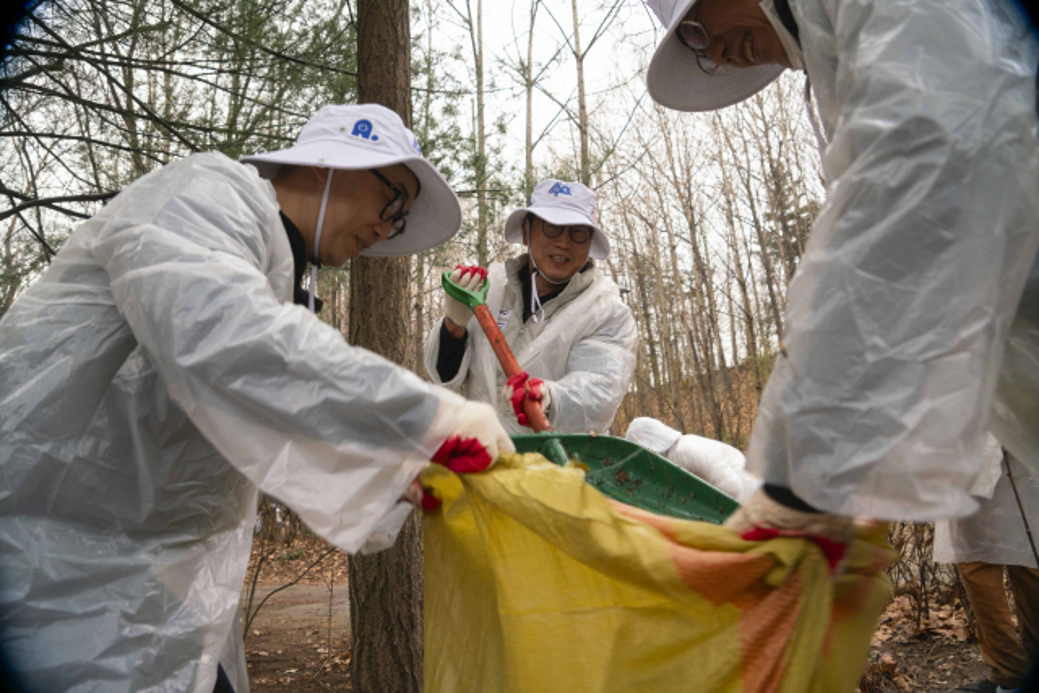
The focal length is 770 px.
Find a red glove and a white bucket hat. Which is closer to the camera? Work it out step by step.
Red glove: at (471, 443), depth: about 98.5 cm
White bucket hat: at (374, 153), depth: about 121.7 cm
Comparison: 98.5 < 121.7
Answer: red glove
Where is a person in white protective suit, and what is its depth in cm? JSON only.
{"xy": [543, 320], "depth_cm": 207.2}
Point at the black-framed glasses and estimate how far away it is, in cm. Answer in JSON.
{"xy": [393, 206], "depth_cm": 131.9}
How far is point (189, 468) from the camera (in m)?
1.053
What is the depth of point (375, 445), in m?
0.930
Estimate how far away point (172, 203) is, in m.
0.982
